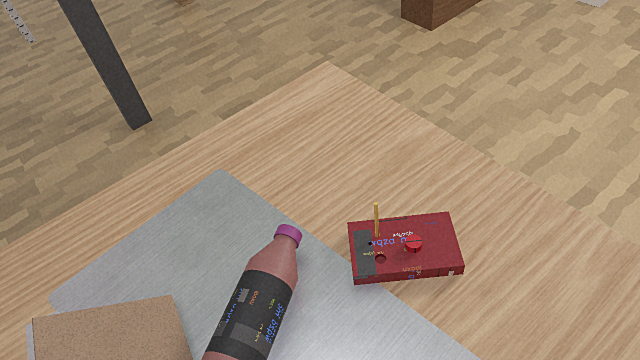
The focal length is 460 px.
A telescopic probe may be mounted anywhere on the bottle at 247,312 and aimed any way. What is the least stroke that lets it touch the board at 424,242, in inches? 2.0
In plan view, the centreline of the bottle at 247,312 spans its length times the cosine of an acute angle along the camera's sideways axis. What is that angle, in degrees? 72
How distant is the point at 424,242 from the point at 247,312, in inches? 8.0
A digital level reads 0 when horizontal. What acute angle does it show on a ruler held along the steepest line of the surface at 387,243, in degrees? 0
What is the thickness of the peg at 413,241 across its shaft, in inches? 0.7
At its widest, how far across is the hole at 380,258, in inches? 0.5
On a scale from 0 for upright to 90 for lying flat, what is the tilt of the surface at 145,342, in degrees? 60
